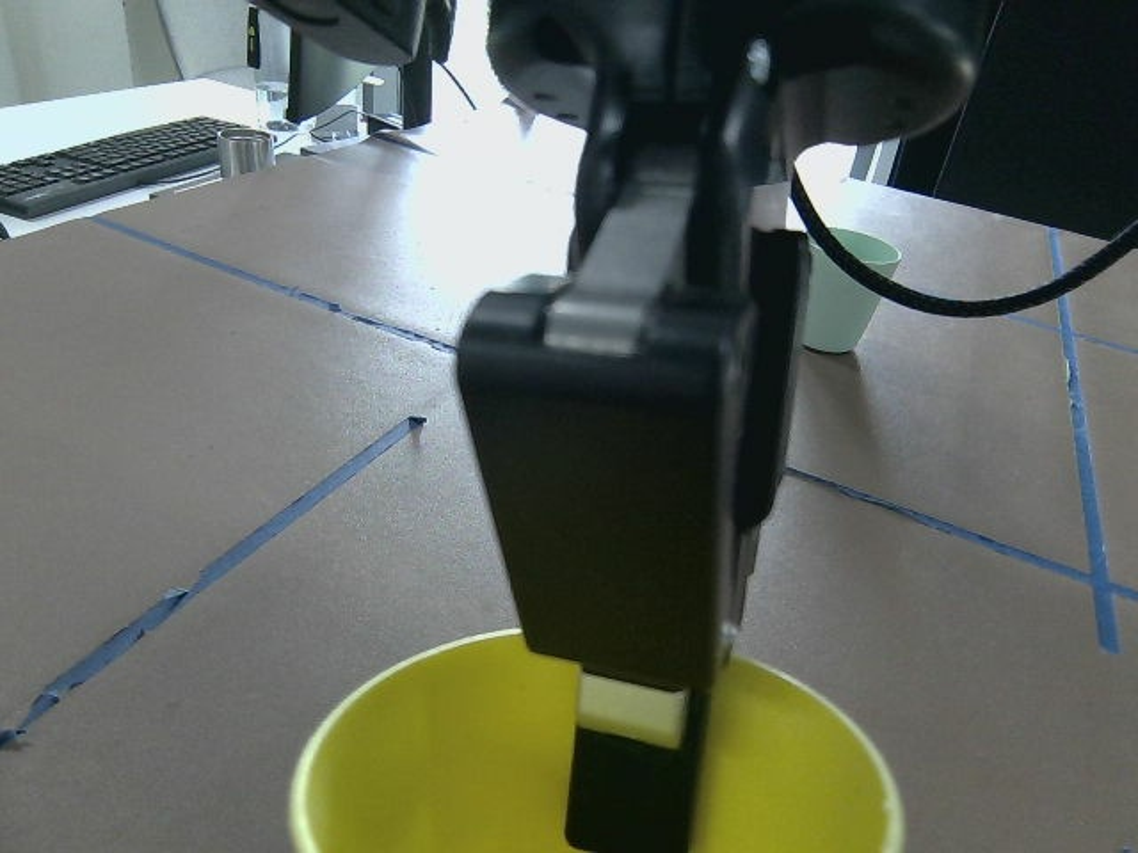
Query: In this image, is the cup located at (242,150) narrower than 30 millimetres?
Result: No.
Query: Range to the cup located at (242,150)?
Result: About 867 millimetres.
